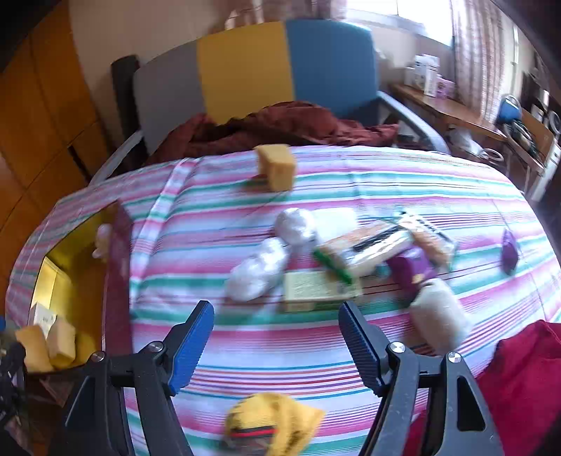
the flat packet at [372, 246] vs the cream roll at [438, 316] nearer camera:
The cream roll.
the small green-yellow box at [316, 291] camera range:
19.4cm.
the spot at [390, 203]/the spot at [117, 349] farther from lens:
The spot at [390, 203].
